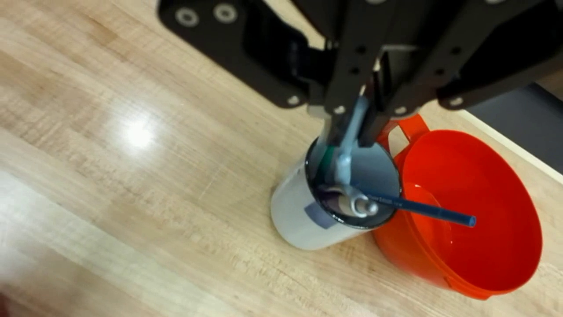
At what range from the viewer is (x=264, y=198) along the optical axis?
0.30 m
